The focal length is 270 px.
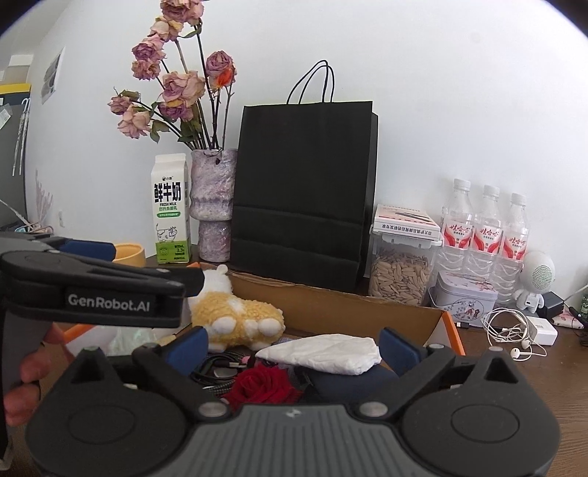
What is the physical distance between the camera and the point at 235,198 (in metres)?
0.51

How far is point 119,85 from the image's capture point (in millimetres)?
698

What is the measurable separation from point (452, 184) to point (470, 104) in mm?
173

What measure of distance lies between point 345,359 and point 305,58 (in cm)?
58.5

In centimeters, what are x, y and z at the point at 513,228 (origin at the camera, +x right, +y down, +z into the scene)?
(39.6, -6.6, 37.4)

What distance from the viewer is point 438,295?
395 mm

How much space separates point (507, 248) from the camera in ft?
1.25

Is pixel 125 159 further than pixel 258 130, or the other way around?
pixel 125 159

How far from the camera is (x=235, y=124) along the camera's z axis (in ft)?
1.87

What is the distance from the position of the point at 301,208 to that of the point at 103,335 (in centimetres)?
35.7

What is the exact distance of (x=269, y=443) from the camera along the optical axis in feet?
0.15

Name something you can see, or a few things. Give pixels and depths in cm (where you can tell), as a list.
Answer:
- white tissue (323, 353): 20.0 cm
- red rose (264, 385): 18.1 cm
- brown worktop (565, 385)

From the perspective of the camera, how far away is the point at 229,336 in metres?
0.27

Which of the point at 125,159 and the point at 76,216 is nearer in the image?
the point at 125,159

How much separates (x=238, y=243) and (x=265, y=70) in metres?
0.40

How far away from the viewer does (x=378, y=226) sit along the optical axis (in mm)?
365

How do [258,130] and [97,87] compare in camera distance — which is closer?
[258,130]

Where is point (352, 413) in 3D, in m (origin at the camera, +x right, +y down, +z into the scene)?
(0.013, 0.035, 0.056)
